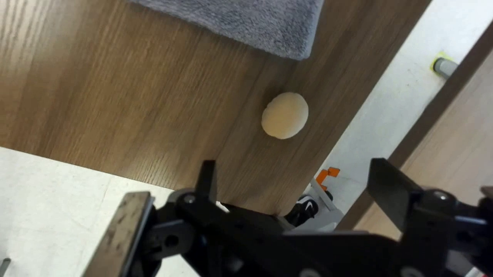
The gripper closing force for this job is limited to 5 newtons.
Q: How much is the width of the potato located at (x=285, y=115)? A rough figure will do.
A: 6 cm
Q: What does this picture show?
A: It shows a wood-grain surface holding a pale, potato-like object and a grey cloth, with a black gripper at the bottom.
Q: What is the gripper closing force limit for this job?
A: 5 newtons
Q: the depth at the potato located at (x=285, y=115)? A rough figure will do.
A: 30 cm
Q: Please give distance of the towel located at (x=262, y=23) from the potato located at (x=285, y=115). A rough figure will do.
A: 10 cm
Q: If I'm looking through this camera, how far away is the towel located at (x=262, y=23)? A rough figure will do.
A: 26 cm
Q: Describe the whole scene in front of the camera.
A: A pale, rounded object that looks like a potato rests on a brown wood-grain surface, with a grey cloth near the top edge. Black gripper parts reach in from the bottom of the picture. A light floor shows on both sides, with another wooden surface at the right.
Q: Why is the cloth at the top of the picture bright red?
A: It isn't red; it's grey.
